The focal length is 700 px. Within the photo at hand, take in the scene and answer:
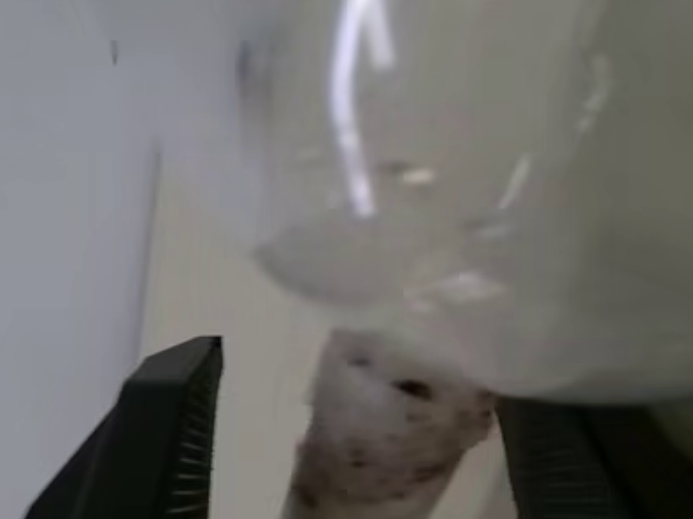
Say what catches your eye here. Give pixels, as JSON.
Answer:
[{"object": "clear bowl", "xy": [520, 135]}]

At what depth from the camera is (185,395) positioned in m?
0.073

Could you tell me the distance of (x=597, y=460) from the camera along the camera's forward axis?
69 millimetres

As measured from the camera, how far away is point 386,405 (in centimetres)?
8.8

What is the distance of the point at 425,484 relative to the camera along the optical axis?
93 millimetres
